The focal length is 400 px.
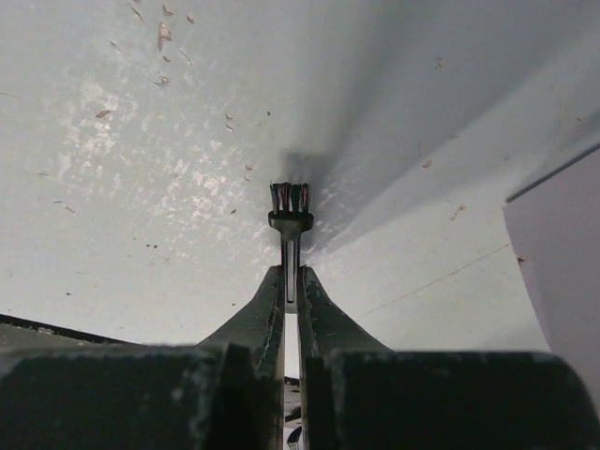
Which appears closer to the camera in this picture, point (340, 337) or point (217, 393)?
point (217, 393)

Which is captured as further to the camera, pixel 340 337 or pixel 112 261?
pixel 112 261

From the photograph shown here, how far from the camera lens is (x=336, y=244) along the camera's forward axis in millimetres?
146

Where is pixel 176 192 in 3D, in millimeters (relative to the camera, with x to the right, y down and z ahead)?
(-38, -10, 125)

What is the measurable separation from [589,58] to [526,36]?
0.66 inches

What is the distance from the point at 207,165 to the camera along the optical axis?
115 millimetres

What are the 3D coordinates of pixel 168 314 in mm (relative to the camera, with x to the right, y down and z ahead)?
(-65, 44, 197)

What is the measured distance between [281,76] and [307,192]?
3.9 centimetres

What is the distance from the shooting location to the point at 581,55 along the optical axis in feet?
0.29

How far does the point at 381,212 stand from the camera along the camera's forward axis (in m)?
0.13

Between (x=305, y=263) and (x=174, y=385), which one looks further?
(x=305, y=263)

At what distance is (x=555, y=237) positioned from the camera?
109 millimetres

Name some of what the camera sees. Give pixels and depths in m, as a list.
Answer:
- table (81, 142): 0.108 m

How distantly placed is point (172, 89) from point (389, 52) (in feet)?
0.17

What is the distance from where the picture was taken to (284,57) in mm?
88

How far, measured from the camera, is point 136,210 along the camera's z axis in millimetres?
132

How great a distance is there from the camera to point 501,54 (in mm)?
87

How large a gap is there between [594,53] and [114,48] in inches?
4.09
